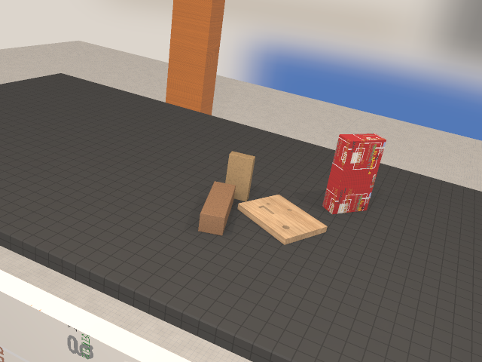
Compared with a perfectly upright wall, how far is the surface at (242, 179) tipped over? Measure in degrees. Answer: 0
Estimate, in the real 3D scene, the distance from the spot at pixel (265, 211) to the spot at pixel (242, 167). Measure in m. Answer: 0.094
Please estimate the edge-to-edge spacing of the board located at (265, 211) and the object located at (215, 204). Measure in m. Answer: 0.012
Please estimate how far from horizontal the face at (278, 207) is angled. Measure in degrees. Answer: 0
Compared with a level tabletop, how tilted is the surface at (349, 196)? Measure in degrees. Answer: 90
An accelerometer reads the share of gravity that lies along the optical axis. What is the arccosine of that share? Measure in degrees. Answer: 66
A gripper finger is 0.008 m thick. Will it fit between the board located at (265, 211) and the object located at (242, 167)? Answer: Yes
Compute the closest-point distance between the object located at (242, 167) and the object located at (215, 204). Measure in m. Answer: 0.012
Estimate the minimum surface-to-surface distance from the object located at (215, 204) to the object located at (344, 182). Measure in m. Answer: 0.180
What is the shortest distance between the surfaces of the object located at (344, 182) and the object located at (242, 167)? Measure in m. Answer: 0.149
